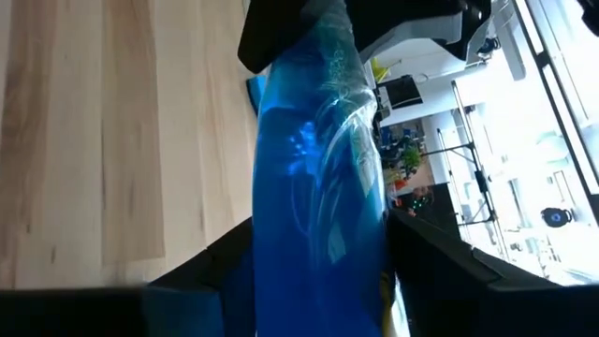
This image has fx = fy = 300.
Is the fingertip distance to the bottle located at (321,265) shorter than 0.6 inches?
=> no
